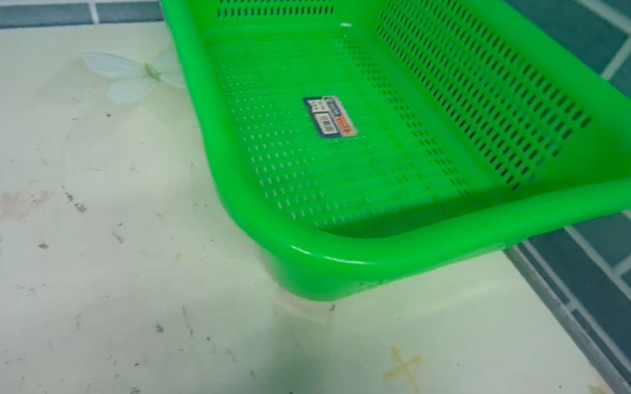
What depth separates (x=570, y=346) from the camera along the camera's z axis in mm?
251

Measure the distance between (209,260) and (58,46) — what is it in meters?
0.272

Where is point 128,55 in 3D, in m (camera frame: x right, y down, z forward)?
(-0.182, -0.127, 0.365)

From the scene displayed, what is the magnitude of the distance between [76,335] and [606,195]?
0.933ft

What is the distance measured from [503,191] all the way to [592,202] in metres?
0.132

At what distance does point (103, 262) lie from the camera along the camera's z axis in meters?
0.226

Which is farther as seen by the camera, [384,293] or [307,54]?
[307,54]

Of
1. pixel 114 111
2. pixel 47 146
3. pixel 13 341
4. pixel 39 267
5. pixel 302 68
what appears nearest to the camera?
pixel 13 341

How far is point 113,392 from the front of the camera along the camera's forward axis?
7.17 inches

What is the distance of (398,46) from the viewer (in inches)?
16.08

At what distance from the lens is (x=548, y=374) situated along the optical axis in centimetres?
23.4

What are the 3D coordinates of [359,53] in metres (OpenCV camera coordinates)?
(0.047, -0.147, 0.429)

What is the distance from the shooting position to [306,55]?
0.405 metres

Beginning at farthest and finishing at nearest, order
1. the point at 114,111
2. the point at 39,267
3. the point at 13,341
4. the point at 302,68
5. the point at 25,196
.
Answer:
the point at 302,68, the point at 114,111, the point at 25,196, the point at 39,267, the point at 13,341

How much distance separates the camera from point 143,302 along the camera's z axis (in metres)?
0.215

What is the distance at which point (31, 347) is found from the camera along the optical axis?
0.617 feet

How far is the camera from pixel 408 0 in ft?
1.286

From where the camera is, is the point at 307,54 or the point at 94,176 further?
the point at 307,54

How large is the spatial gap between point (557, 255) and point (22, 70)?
1.593ft

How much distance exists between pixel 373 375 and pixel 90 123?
10.84 inches

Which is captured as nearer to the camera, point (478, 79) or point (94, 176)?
point (94, 176)

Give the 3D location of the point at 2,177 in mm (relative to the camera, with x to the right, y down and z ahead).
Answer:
(-217, -13, 252)

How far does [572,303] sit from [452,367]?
171 millimetres
